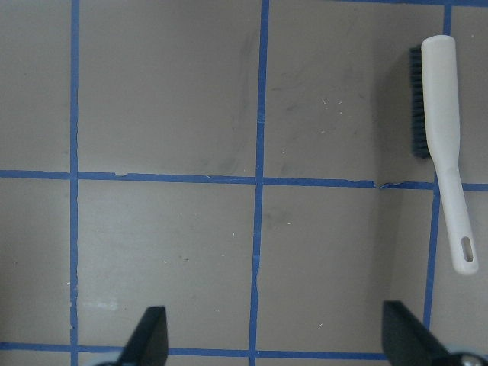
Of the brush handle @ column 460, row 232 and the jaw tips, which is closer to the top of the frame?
The brush handle @ column 460, row 232.
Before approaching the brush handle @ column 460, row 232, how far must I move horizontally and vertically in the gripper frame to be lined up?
22.5 cm to the right / 2.1 cm down.
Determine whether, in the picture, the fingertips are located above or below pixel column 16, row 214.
Below.
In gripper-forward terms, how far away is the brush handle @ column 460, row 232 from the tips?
~23.4 cm.
